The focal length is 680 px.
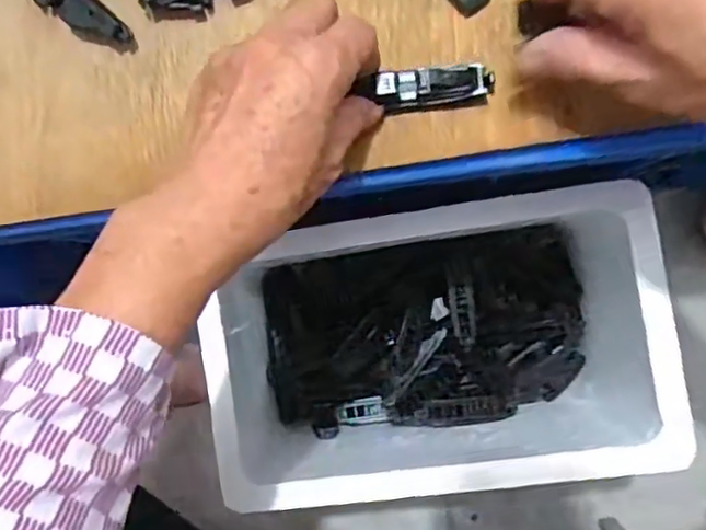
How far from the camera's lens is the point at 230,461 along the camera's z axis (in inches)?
18.11

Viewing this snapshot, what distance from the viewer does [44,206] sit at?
0.361 metres

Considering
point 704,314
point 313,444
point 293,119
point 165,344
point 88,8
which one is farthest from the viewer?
point 704,314

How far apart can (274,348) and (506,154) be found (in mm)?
322

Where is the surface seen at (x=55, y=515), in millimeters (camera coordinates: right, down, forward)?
(-97, 81, 213)

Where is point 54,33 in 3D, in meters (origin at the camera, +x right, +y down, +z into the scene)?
(-0.163, -0.127, 0.354)

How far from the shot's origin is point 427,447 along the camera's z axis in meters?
0.519

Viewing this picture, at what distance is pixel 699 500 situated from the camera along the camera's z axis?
2.078 ft

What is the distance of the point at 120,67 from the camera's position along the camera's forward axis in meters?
0.355

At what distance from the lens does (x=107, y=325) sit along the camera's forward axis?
23.0 centimetres

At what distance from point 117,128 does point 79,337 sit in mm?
167

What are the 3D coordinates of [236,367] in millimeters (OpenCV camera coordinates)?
(-83, 73, 478)

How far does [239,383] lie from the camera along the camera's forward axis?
476mm

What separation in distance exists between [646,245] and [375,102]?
0.215 metres

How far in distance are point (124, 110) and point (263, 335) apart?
28.6 centimetres

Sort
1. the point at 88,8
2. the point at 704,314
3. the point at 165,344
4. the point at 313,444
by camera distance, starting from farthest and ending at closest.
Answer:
the point at 704,314
the point at 313,444
the point at 88,8
the point at 165,344

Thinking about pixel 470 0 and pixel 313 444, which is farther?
pixel 313 444

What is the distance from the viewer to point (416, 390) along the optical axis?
1.832 feet

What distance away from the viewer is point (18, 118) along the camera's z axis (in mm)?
359

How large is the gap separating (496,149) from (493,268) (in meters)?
0.238

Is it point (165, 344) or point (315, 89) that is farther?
point (315, 89)

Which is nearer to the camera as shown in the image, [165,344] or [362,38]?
[165,344]

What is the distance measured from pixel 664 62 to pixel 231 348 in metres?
0.318
